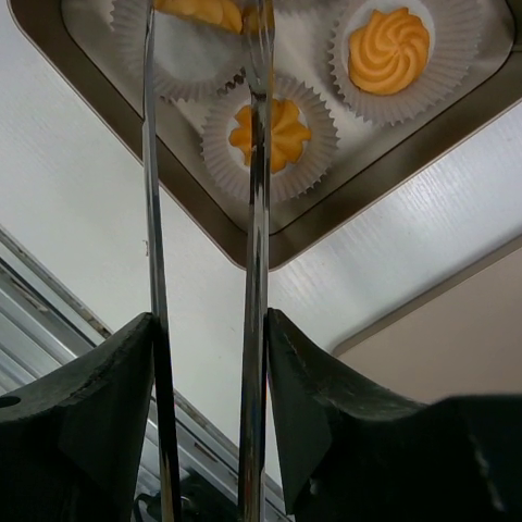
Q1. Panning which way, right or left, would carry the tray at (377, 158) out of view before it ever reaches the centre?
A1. left

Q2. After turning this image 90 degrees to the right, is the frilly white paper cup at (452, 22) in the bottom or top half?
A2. bottom

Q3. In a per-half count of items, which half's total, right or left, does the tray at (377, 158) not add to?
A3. left

